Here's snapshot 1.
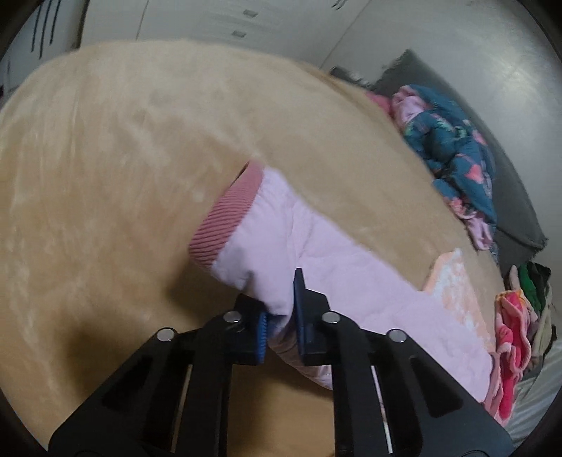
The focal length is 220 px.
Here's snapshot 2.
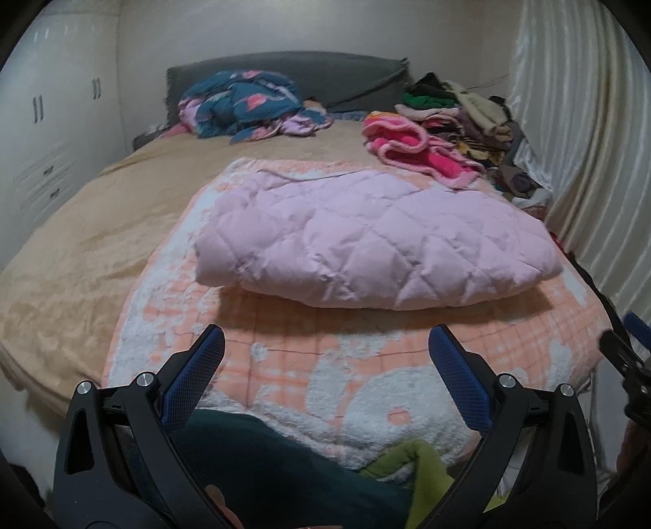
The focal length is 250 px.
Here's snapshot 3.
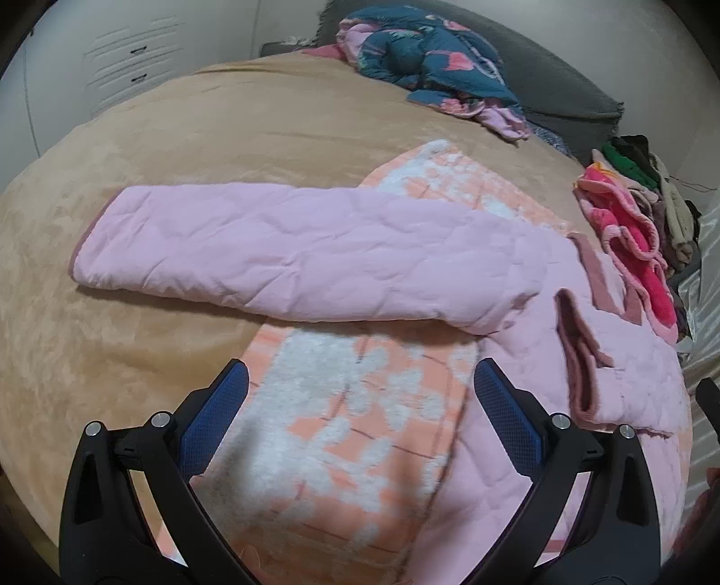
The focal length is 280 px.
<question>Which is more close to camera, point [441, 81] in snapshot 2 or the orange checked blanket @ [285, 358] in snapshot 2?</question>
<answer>the orange checked blanket @ [285, 358] in snapshot 2</answer>
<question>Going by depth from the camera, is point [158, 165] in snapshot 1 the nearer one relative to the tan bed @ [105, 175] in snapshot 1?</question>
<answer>no</answer>
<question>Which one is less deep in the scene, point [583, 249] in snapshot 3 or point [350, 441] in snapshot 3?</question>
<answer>point [350, 441] in snapshot 3</answer>
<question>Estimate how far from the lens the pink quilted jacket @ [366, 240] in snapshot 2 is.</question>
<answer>29.2 cm</answer>
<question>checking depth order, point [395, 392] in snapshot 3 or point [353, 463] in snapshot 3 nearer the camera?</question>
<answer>point [353, 463] in snapshot 3</answer>
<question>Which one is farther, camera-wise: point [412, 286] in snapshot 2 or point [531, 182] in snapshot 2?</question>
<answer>point [531, 182] in snapshot 2</answer>
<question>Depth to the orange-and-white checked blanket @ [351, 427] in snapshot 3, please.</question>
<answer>17.4 cm</answer>
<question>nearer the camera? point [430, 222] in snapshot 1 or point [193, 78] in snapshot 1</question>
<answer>point [193, 78] in snapshot 1</answer>
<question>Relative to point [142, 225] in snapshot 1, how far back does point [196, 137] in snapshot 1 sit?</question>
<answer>8.6 cm</answer>
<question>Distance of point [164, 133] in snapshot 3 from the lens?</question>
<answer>37.1 cm</answer>
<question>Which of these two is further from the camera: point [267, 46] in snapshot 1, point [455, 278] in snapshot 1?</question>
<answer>point [267, 46] in snapshot 1</answer>
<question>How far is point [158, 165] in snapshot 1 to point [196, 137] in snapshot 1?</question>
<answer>7.0 cm</answer>
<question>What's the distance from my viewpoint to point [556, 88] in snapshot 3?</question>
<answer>110.9 cm</answer>
